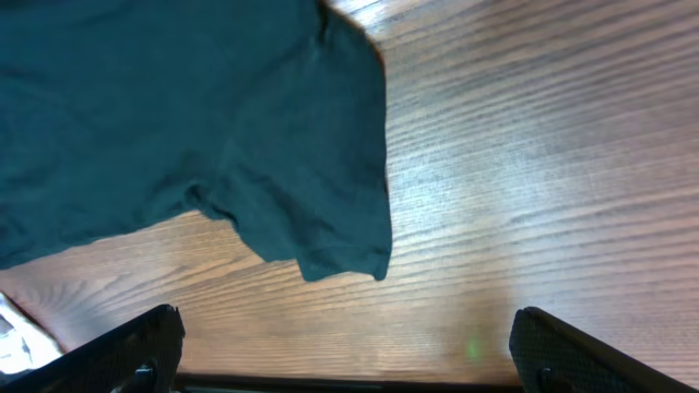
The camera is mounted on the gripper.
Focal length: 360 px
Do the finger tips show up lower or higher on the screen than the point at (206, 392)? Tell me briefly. In the frame, the finger tips appear higher than the point at (206, 392).
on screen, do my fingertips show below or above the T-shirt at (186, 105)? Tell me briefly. In the picture, the fingertips are below the T-shirt at (186, 105).
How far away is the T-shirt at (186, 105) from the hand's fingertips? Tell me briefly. 0.19 m in a straight line.
